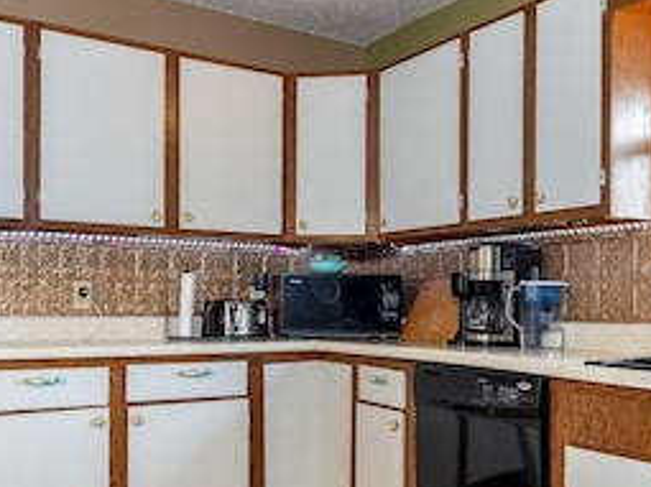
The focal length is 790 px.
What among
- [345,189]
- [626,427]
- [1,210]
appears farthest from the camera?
[345,189]

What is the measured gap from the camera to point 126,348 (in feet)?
9.75

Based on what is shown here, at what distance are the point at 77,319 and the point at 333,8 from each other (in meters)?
1.89

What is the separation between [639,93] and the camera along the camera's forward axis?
2.65 metres

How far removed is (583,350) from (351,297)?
1.13m

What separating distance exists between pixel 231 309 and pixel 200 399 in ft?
2.04

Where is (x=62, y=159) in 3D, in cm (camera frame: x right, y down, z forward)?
(-103, -32, 327)

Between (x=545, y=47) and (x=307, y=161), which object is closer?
(x=545, y=47)

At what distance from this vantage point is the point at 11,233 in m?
3.38

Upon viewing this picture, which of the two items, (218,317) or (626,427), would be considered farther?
(218,317)

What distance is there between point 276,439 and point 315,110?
60.3 inches

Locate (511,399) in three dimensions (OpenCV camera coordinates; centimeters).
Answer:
(57, 47, 231)

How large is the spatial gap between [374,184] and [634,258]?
4.40ft

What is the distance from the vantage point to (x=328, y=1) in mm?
3840

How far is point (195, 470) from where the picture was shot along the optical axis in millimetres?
3079

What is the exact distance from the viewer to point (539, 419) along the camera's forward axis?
2211mm

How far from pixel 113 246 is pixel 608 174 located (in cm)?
216

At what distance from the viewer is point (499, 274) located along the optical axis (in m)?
2.98

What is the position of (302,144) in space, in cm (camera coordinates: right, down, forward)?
(-9, -46, 377)

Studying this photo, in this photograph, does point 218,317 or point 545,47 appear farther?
point 218,317

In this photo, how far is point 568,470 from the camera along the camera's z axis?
2.13 meters

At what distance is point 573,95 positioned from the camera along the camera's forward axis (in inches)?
106

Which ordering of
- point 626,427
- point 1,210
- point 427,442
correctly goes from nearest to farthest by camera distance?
point 626,427, point 427,442, point 1,210
